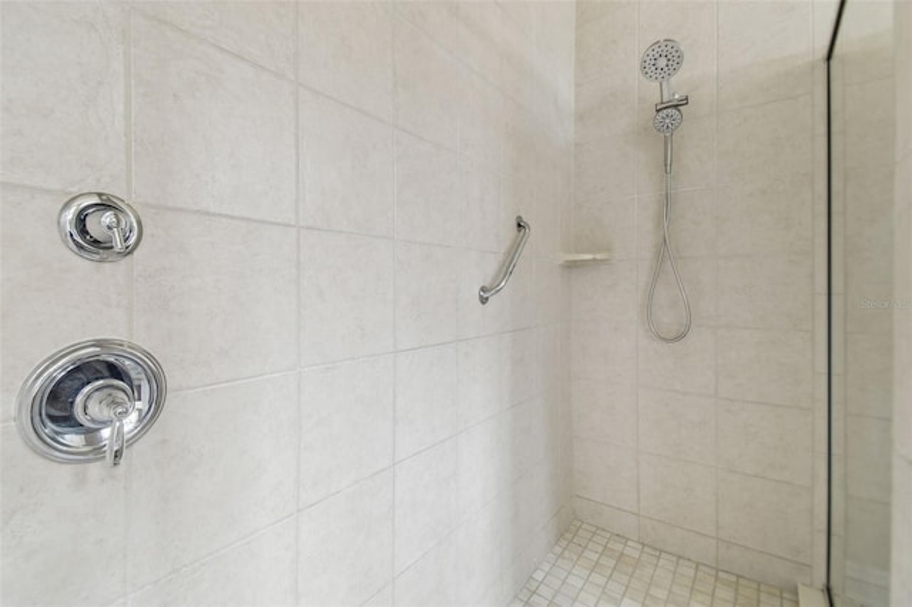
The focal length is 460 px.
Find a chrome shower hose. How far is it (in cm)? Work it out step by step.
Location: (673, 270)
Edge pixels: (666, 173), (669, 342)
Size in the image = √((669 - 666)² + (342 - 173)²) = 169 px
Physical size ≈ 59.3 cm
Depth = focal length × physical size / size in the image = 460 × 59.3 / 169 = 161.4 cm
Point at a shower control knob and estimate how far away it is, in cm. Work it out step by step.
Location: (90, 401)
Edge pixels: (20, 432), (163, 371)
Size in the image = √((163 - 20)² + (432 - 371)²) = 155 px
Physical size ≈ 20.2 cm
Depth = focal length × physical size / size in the image = 460 × 20.2 / 155 = 59.9 cm
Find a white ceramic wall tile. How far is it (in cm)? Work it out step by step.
Location: (210, 473)
Edge pixels: (130, 584), (295, 374)
Size in the image = √((295 - 130)² + (584 - 374)²) = 267 px
Physical size ≈ 41.4 cm
Depth = focal length × physical size / size in the image = 460 × 41.4 / 267 = 71.3 cm
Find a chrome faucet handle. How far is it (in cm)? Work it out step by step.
Location: (106, 413)
Edge pixels: (99, 379), (118, 465)
Size in the image = √((118 - 99)² + (465 - 379)²) = 88 px
Physical size ≈ 11.4 cm
Depth = focal length × physical size / size in the image = 460 × 11.4 / 88 = 59.6 cm
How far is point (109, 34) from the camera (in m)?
0.62
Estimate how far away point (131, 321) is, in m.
0.64
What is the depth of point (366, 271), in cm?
93.5
